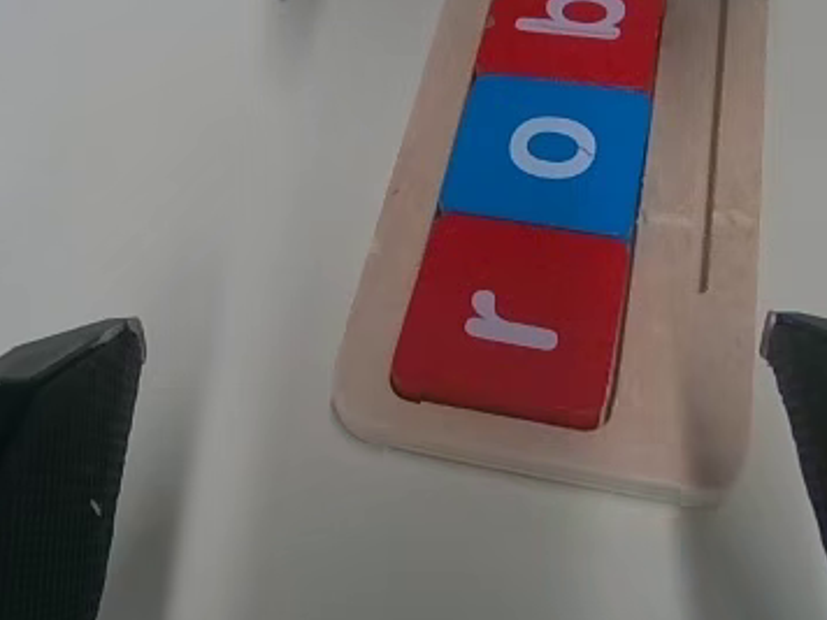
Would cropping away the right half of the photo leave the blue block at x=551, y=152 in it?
no
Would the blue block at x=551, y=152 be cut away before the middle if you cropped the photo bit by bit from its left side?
no
